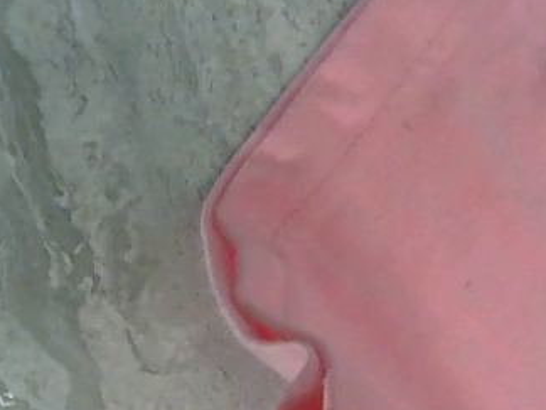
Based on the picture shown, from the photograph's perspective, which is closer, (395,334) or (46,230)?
(46,230)

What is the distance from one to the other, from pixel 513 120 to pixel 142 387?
11.2cm

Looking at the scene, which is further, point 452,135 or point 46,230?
point 452,135

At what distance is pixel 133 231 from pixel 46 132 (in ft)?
0.087

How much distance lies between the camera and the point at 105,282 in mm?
144

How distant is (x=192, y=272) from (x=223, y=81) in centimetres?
4.2

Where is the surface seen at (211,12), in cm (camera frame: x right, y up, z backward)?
(-1.3, 3.9, -14.2)

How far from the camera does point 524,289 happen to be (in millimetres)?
176

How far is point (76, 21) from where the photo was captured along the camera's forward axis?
13.5 centimetres

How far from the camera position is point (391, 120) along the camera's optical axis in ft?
0.515

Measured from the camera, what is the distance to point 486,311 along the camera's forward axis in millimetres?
173

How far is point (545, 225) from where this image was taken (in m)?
0.174

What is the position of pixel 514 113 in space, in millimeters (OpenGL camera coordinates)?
(61, 23, -166)

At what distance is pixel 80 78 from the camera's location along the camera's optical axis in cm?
13.7

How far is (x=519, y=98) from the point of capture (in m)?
0.166

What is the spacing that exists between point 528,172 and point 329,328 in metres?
0.066

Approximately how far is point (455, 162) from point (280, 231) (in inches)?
1.88

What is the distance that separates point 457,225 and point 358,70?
0.047m

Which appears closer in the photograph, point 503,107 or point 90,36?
point 90,36

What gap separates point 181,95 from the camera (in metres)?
0.143

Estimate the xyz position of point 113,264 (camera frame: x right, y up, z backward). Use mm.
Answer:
(-34, -13, -144)
